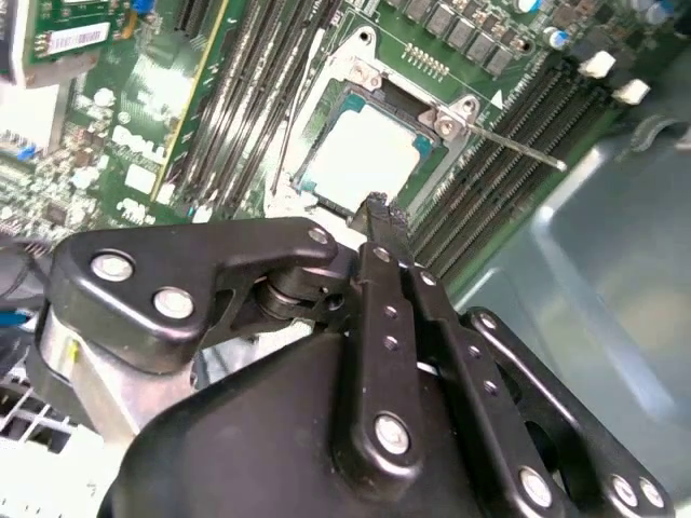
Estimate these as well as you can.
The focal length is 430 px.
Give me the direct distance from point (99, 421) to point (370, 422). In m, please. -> 0.043
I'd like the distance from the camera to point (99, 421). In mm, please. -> 68
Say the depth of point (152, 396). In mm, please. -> 66
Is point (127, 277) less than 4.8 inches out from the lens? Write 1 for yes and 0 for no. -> 1
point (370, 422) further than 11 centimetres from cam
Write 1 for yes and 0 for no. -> 0
